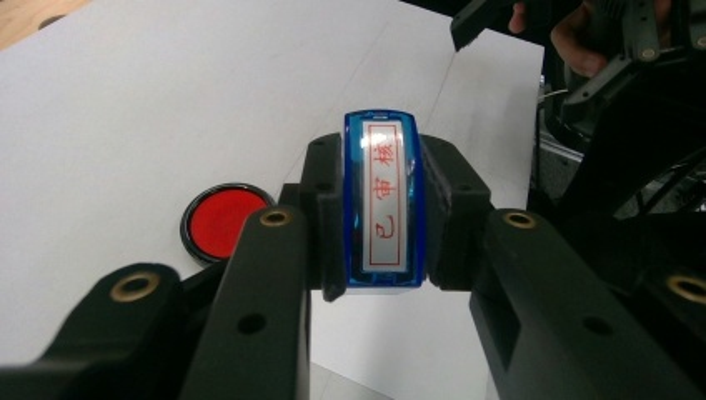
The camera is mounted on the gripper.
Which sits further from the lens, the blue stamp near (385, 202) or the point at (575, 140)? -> The point at (575, 140)
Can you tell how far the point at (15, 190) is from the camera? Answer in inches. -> ~10.2in
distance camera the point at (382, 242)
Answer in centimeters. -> ~9.2cm
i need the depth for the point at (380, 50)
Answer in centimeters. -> ~41.7cm
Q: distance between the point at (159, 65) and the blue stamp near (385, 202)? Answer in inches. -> ~13.9in
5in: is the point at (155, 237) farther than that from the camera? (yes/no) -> Yes
